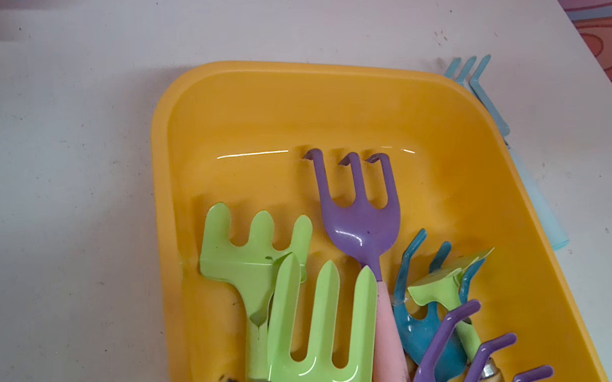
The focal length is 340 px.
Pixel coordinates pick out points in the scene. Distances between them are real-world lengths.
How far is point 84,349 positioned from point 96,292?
0.030 metres

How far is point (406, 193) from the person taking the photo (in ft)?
0.970

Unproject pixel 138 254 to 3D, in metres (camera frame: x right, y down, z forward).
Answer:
(-0.105, 0.038, 0.209)

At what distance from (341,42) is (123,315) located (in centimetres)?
30.1

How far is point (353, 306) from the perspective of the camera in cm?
23.7

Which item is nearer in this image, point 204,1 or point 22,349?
point 22,349

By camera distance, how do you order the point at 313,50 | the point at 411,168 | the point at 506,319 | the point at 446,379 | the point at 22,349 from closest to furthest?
the point at 22,349
the point at 446,379
the point at 506,319
the point at 411,168
the point at 313,50

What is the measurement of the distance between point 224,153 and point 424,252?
177mm

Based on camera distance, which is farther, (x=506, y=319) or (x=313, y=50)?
(x=313, y=50)

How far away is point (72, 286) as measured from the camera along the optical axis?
19.1 cm

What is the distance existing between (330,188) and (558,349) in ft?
0.633

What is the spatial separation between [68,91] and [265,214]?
0.518 feet

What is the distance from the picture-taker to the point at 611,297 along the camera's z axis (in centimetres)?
33.1

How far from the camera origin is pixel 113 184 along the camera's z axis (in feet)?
0.730

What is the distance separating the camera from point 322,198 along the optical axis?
0.245 metres

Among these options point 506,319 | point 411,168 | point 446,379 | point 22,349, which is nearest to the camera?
point 22,349

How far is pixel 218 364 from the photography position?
19.6cm

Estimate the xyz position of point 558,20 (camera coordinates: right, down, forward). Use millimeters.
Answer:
(391, -244, 542)

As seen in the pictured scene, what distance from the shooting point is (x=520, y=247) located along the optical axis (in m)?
0.249

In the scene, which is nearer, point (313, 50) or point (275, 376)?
point (275, 376)

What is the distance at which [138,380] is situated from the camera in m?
0.181

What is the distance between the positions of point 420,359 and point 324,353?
0.072m

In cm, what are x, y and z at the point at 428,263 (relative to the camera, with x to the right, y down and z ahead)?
(10.2, 5.7, 27.3)
